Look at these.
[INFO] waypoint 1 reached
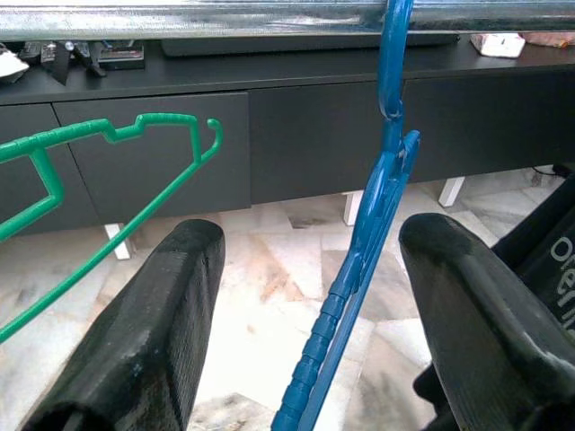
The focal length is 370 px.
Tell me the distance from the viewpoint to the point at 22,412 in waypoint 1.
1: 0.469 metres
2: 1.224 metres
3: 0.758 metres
3
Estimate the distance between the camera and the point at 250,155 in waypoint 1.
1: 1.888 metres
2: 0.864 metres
2
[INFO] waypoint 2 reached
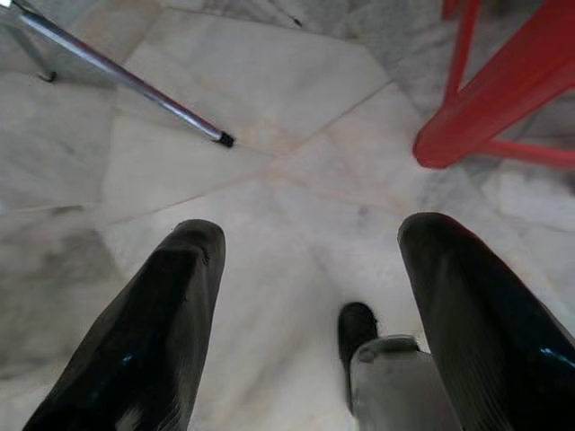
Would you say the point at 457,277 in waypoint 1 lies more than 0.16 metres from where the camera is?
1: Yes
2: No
2
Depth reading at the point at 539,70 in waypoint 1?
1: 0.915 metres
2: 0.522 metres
1
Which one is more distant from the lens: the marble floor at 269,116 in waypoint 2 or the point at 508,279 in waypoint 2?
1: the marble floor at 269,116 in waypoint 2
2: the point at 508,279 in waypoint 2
1
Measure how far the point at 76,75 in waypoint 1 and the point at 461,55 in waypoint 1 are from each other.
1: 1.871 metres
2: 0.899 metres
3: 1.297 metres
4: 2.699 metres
2
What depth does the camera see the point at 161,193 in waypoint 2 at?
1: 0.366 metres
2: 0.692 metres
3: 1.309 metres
2
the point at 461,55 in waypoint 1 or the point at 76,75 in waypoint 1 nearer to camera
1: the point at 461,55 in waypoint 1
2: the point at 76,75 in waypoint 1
2
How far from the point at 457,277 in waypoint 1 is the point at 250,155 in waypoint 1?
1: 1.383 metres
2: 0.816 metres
2
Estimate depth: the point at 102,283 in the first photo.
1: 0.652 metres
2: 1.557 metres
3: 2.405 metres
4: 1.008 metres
4
